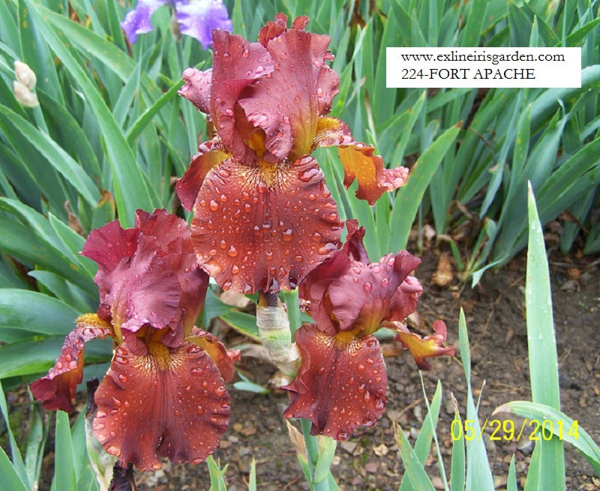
depth at the iris flower at (x=271, y=160): 495 millimetres
the iris flower at (x=271, y=160) - width: 112 millimetres
range to the ruffled petal at (x=265, y=224): 485 millimetres
the ruffled petal at (x=265, y=224) width (real): 75 millimetres
